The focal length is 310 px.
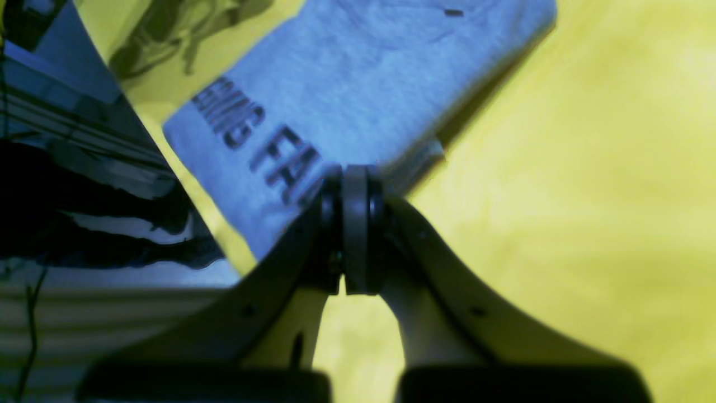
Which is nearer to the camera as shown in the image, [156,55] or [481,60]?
[481,60]

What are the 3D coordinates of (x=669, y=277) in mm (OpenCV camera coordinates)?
(161, 39, 156)

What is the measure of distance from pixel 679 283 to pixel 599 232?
0.041 meters

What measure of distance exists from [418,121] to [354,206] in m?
0.125

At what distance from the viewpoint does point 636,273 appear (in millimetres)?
162

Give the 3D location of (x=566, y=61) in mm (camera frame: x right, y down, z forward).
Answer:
(138, -93, 202)

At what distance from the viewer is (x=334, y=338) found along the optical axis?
0.698 ft

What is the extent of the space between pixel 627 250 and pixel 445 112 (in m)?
0.128

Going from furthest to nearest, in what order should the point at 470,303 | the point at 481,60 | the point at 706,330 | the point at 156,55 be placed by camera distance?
1. the point at 156,55
2. the point at 481,60
3. the point at 706,330
4. the point at 470,303

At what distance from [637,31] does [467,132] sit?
119mm

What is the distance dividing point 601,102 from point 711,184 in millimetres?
71

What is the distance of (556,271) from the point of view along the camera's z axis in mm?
174

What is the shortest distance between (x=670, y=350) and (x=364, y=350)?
0.163 m

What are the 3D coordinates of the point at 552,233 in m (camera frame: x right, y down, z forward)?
(0.114, 0.019, 0.180)

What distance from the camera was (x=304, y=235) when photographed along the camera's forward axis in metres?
0.084

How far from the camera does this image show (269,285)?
66 mm

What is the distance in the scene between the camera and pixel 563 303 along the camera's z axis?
17.0cm

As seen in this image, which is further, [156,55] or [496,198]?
[156,55]

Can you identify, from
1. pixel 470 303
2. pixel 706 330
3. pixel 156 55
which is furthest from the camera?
pixel 156 55

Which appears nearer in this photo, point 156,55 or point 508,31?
point 508,31

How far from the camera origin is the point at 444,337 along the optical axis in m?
0.061

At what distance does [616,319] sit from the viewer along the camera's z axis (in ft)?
0.527

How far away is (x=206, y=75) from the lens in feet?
1.106
